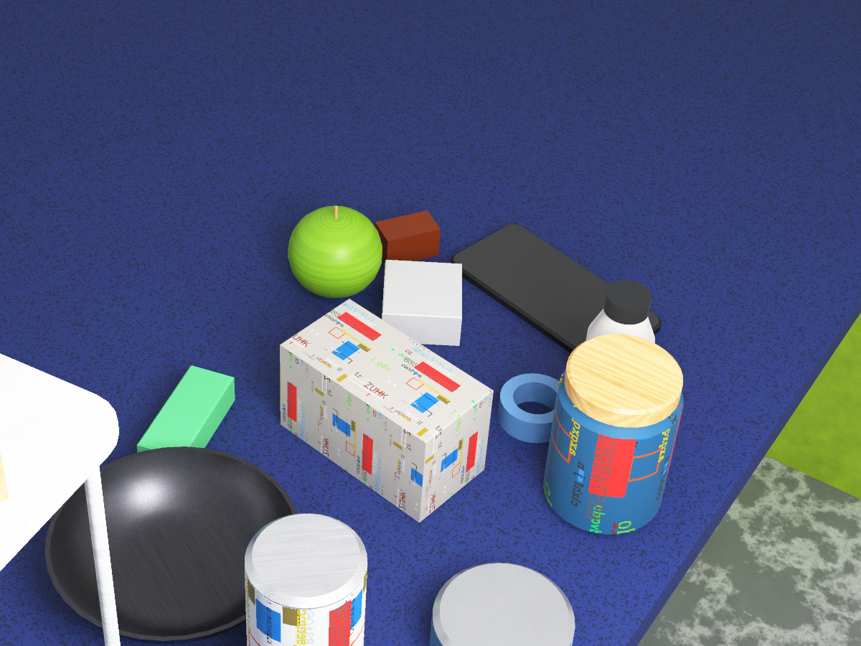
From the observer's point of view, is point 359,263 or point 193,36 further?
point 193,36

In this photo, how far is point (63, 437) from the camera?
2.097 ft

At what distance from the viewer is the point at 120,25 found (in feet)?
4.801

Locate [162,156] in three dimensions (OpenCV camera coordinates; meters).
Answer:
(-0.224, -0.139, 1.314)

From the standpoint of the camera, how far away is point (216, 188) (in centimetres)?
128.4

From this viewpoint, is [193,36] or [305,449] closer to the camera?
[305,449]

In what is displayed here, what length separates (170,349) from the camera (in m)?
1.137

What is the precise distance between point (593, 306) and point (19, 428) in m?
0.621

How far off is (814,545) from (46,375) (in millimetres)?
1734

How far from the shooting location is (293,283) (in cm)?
120.1

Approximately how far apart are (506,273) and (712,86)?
0.355 m

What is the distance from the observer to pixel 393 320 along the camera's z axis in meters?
1.141

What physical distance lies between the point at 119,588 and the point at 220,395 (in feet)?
0.529

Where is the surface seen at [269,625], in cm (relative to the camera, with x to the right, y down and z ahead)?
(-8.6, 16.2, 84.0)

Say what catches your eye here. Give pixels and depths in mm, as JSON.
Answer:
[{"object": "box", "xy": [424, 300], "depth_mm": 1151}]

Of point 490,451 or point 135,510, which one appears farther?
point 490,451

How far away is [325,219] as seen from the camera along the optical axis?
115.7 cm

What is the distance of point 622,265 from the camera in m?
1.240
